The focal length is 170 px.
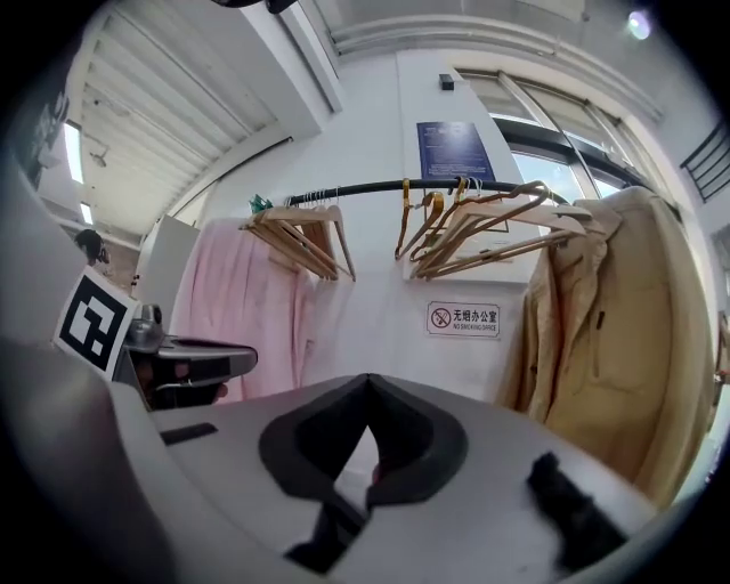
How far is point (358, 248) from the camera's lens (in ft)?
2.174

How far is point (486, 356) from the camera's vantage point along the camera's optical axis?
0.471 meters

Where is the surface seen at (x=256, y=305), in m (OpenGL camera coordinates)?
(-0.250, -0.032, -0.350)

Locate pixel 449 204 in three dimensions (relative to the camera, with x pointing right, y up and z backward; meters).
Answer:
(0.300, 0.312, -0.549)

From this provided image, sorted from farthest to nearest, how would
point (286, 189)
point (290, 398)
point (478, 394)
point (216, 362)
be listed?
point (286, 189) → point (478, 394) → point (216, 362) → point (290, 398)

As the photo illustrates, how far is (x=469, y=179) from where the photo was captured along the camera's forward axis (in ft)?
1.139

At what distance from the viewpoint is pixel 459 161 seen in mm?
565

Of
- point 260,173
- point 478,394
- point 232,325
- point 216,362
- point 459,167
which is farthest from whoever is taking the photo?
point 260,173

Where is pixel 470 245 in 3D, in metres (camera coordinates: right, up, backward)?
(0.338, 0.148, -0.503)

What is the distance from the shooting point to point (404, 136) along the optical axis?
68.0cm

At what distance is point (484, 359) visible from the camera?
471 millimetres

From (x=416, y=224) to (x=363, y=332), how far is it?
431 millimetres

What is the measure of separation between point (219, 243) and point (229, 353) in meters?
0.252

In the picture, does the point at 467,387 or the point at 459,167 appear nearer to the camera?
the point at 467,387

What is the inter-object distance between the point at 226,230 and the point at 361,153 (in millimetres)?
811

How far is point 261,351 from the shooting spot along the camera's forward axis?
1.111 feet

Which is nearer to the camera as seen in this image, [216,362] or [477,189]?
[216,362]

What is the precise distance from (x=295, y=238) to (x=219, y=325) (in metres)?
0.224

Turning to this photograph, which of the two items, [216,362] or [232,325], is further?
[232,325]

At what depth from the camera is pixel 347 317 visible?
0.627 meters

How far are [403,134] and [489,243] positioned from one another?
0.734 metres

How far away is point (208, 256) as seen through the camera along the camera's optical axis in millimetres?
241

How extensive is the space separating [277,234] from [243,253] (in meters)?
0.121
